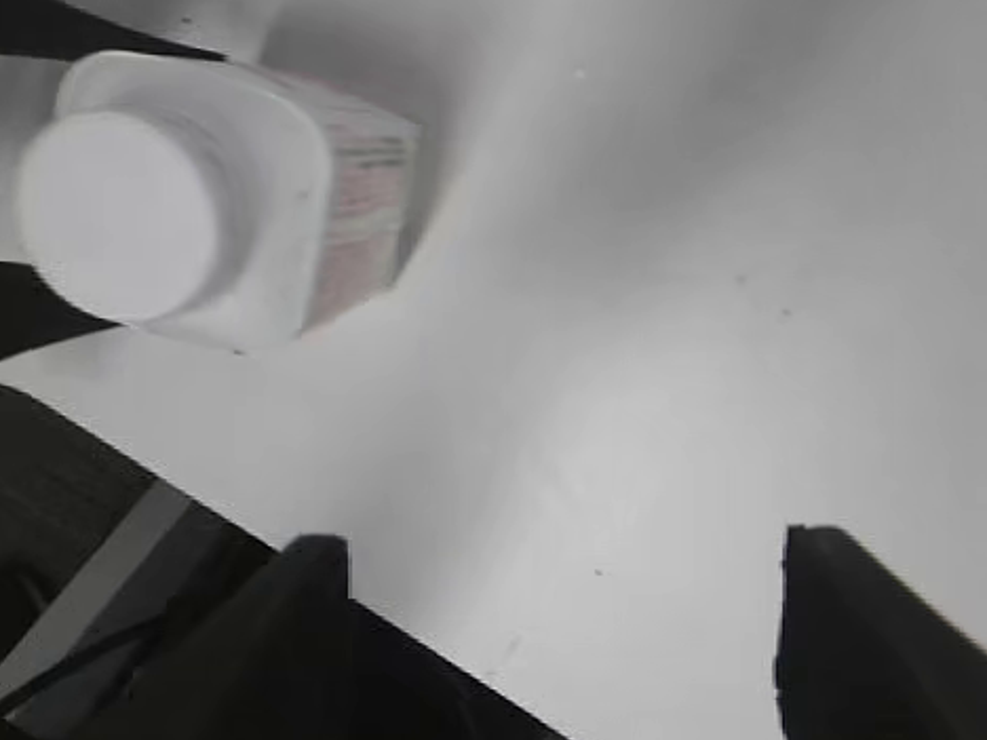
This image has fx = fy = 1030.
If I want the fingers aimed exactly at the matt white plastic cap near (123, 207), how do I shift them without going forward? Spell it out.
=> Left: eight centimetres, up: three centimetres
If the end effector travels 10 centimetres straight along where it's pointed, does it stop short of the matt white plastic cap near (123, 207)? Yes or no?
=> No
